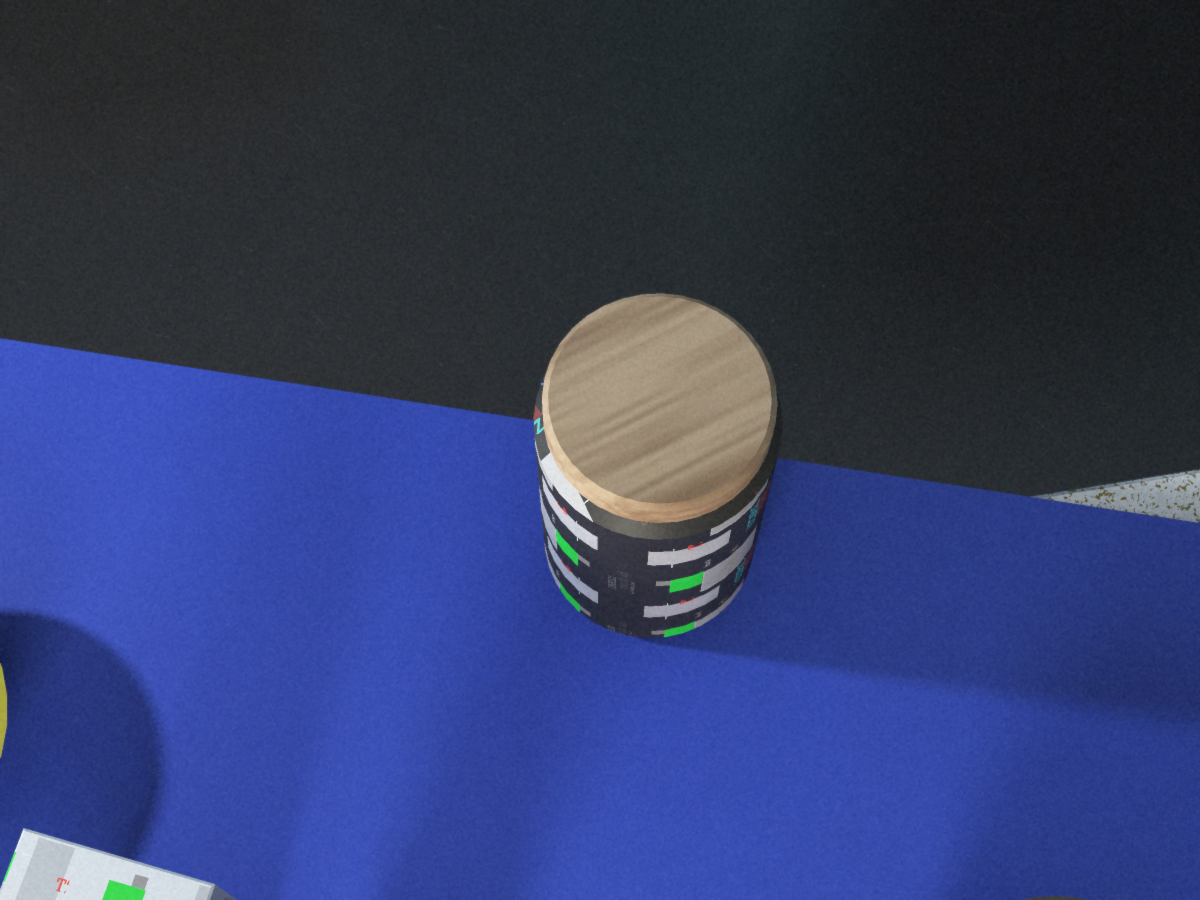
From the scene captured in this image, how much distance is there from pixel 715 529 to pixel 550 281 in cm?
100.0

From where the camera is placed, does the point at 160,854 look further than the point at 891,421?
No

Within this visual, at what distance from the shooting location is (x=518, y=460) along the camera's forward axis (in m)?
0.75

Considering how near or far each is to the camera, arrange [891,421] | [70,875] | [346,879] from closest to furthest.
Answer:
[70,875] < [346,879] < [891,421]

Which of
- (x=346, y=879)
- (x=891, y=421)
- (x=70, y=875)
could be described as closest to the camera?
(x=70, y=875)

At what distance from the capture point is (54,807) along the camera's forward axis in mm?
698

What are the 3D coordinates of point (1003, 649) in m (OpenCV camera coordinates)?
(0.154, 0.076, 0.719)

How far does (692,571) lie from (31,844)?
0.752 ft

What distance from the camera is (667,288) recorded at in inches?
62.43

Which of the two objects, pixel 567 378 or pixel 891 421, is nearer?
pixel 567 378

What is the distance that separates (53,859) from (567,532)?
19.4 cm

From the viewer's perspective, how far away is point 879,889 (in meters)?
0.69

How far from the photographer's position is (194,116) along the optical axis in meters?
1.64

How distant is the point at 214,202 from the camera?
5.298 ft

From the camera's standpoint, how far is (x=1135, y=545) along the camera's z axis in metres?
0.73

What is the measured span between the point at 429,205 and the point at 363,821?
0.98m

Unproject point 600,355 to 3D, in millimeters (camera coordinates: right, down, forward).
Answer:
(0, -30, 602)

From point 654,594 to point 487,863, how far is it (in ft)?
0.40

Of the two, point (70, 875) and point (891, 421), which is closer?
point (70, 875)

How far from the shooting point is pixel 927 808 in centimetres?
69.8

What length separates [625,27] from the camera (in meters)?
1.68

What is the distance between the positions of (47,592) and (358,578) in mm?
120

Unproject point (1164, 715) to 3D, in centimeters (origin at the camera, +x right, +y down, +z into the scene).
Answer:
(21.2, 10.0, 71.0)
